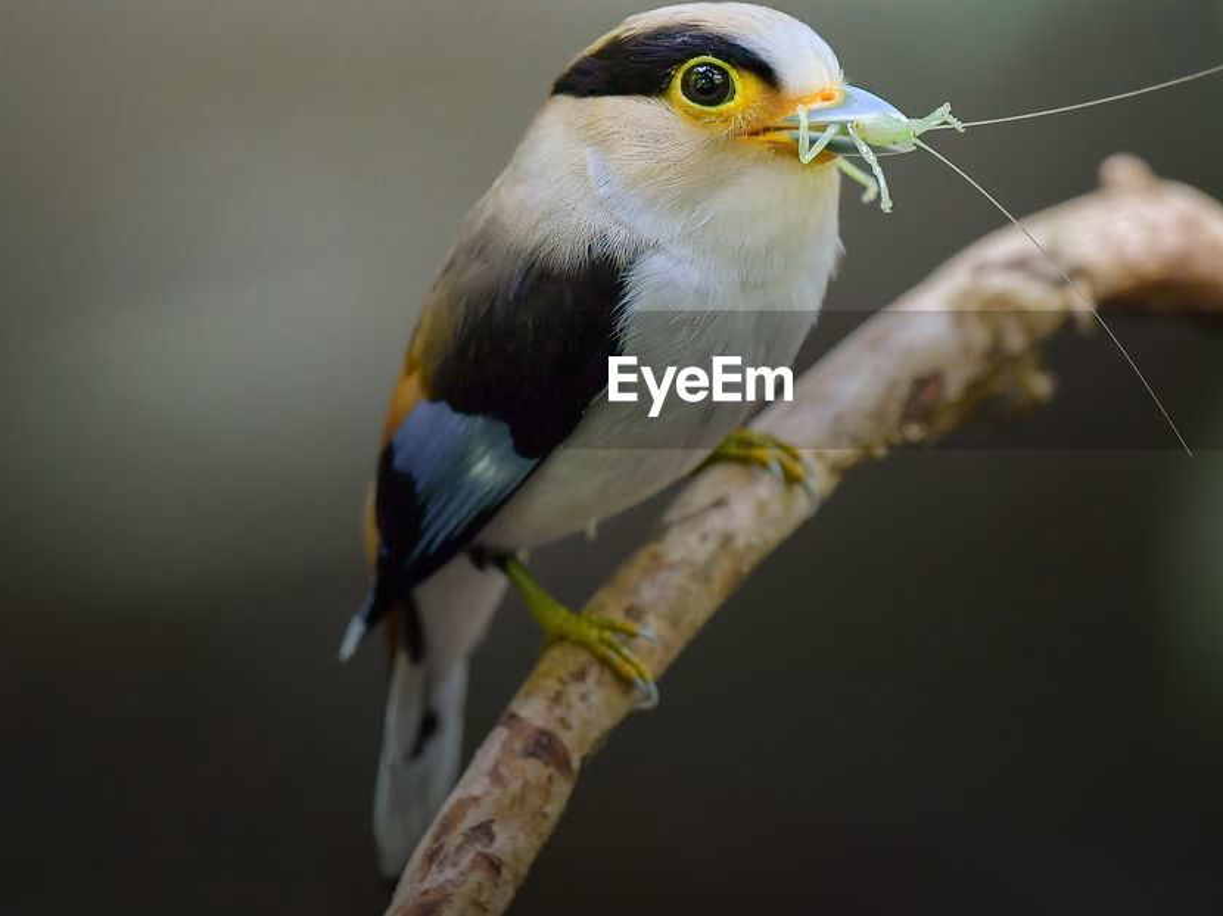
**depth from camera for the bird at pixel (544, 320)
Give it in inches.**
11.2

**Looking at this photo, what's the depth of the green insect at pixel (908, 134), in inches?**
10.7

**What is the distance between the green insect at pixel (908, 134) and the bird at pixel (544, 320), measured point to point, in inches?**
2.4

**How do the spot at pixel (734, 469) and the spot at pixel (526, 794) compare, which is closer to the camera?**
spot at pixel (526, 794)

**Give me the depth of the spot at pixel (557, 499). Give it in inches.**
11.7

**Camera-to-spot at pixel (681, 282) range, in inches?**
11.2

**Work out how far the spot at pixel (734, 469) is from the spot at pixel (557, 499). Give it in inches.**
1.5

